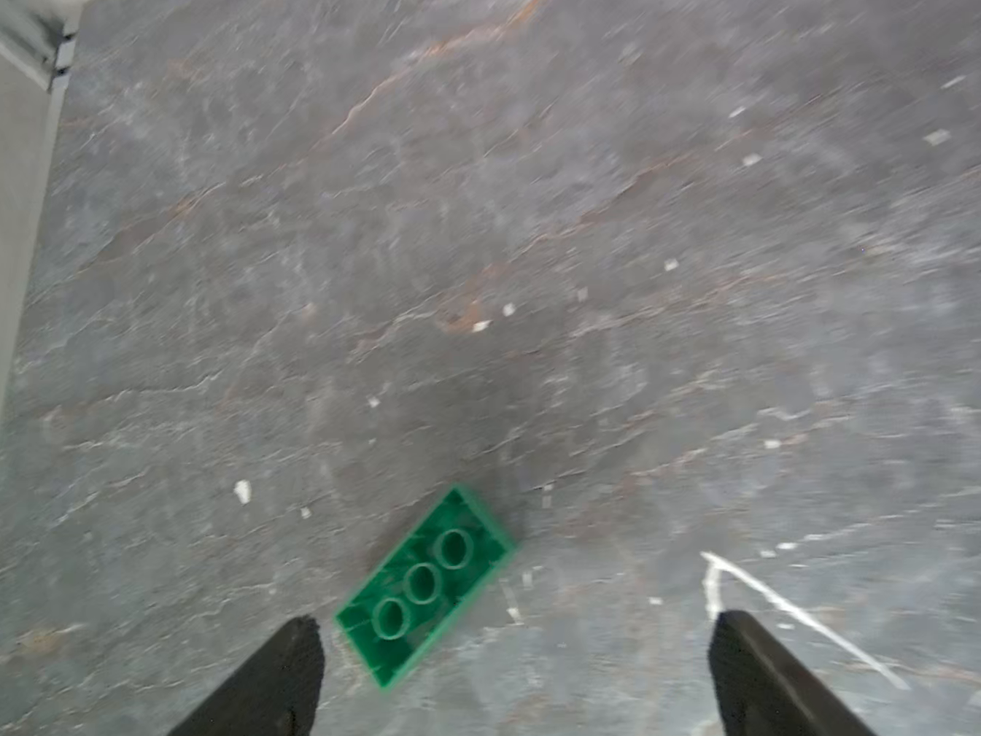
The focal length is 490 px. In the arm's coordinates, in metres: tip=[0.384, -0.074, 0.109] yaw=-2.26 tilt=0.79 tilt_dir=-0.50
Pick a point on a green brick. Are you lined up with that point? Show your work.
Green brick: pixel (432, 575)
Spot straight below the gripper: (565, 594)
Offset right in the image ≈ -0.048 m
Offset up in the image ≈ 0.007 m
Image right, in the arm's axes = (cos(yaw), sin(yaw)) = (cos(-2.26), sin(-2.26)) = (-0.636, -0.772)
Image up, in the arm's axes = (-sin(yaw), cos(yaw)) = (0.772, -0.636)
Move = offset right × image right + offset up × image up = -0.048 × (-0.636, -0.772) + 0.007 × (0.772, -0.636) = (0.036, 0.033) m
Goal = tip + move = (0.384, -0.074) + (0.036, 0.033) = (0.420, -0.041) m
Length of the move = √(0.036² + 0.033²) = 0.049 m
Lined up (within 0.02 m)? 0.049 ≥ 0.02, so no
